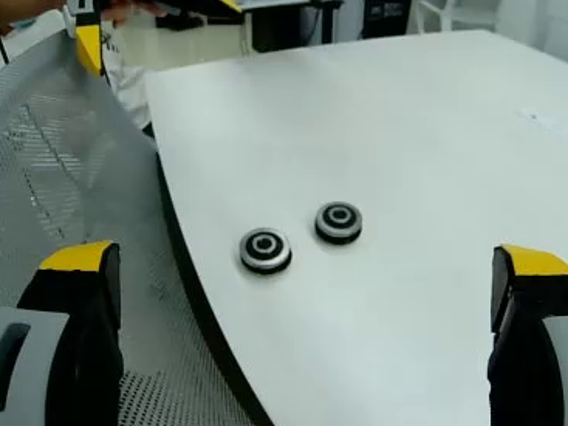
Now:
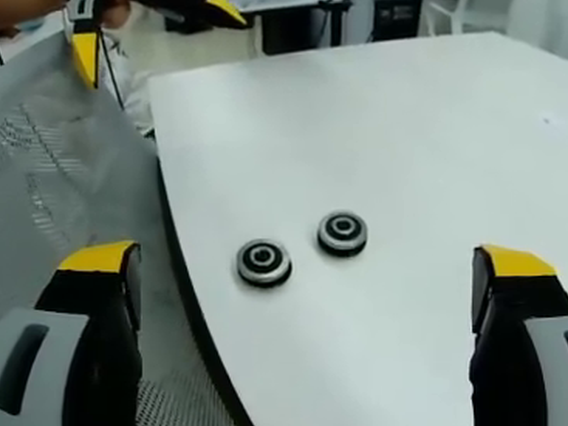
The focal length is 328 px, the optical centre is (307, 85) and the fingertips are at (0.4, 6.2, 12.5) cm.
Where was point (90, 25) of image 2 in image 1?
[92, 19]
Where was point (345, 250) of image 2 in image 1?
[342, 238]
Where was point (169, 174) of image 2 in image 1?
[169, 167]
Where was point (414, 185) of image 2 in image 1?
[407, 176]
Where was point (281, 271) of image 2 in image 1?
[282, 258]
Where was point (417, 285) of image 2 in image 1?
[413, 272]
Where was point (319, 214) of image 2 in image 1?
[316, 204]
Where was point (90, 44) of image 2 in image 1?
[94, 39]
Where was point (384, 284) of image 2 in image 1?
[381, 273]
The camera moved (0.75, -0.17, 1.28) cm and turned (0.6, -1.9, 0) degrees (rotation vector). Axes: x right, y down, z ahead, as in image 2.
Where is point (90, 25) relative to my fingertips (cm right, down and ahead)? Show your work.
Same point in image 1: (92, 19)
Lens distortion: too large to triangulate
Depth by eye ~ 22.7 cm
Right of the camera ~ -18.1 cm
Down from the camera ~ -5.0 cm
Offset = (right, down, depth) - fingertips = (-18.1, -5.0, 22.7) - (0.4, 6.2, 12.5) = (-18.5, -11.2, 10.2) cm
Between the fingers? no
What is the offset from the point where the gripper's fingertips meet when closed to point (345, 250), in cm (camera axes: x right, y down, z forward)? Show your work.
Same point in image 1: (342, 238)
Lens distortion: too large to triangulate
Depth by eye ~ 24.4 cm
Right of the camera ~ 3.1 cm
Down from the camera ~ 13.5 cm
Offset = (right, down, depth) - fingertips = (3.1, 13.5, 24.4) - (0.4, 6.2, 12.5) = (2.7, 7.3, 11.9) cm
Between the fingers? no
